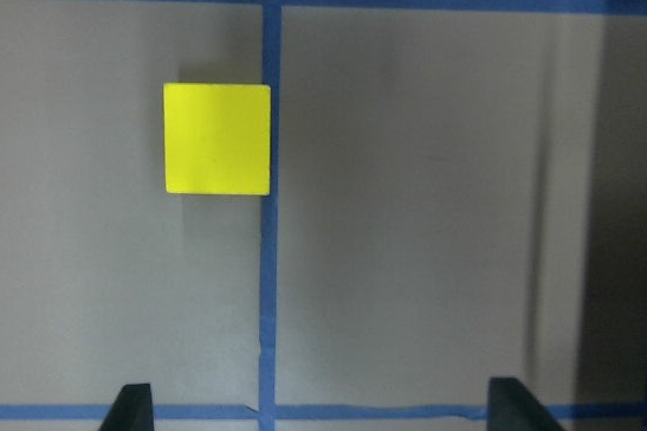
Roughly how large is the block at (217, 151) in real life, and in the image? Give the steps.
Real span ≈ 5.1 cm
Opposite edges: (217, 84), (217, 193)
Apparent span = 193 − 84 = 109 px
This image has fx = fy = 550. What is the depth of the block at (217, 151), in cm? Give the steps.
Depth = focal length × real span ÷ apparent span = 550 × 5.1 ÷ 109 = 25.7 cm
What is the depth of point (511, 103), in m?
0.311
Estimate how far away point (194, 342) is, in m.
0.326
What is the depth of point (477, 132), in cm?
31.2
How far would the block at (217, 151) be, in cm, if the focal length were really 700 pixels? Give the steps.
Depth = focal length × real span ÷ apparent span = 700 × 5.1 ÷ 109 = 32.8 cm
